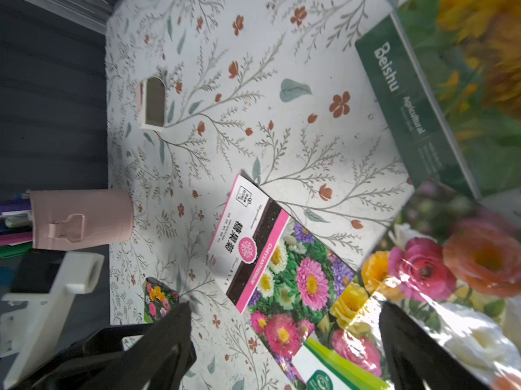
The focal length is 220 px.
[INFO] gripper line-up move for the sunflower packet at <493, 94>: 102mm right and 79mm up
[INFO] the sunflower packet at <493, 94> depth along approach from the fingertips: 56mm
